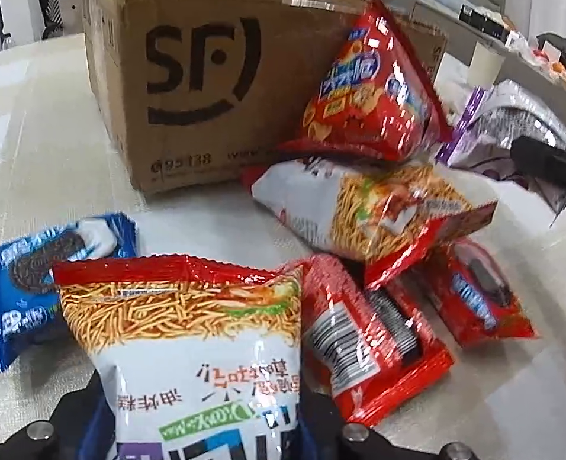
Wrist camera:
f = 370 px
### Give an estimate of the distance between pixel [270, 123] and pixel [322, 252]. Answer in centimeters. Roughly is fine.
8 centimeters

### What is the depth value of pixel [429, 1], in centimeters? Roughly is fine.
180 centimeters

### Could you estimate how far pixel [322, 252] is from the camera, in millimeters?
194 millimeters

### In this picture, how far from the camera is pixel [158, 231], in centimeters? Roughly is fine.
18 centimeters

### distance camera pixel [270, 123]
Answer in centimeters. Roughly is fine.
20 centimeters

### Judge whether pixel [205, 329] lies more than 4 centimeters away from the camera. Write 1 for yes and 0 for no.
1

